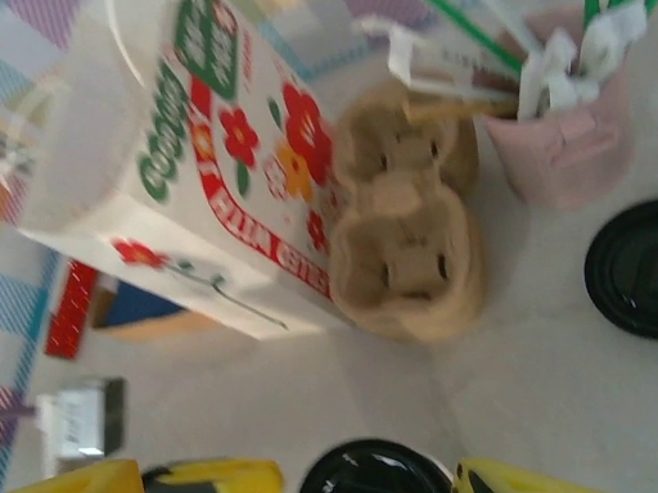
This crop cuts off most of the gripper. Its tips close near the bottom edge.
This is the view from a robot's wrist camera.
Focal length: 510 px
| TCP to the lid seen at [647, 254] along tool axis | 24.2 centimeters. |
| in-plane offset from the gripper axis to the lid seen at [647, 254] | Right 23.4 centimeters, then down 5.0 centimeters. |
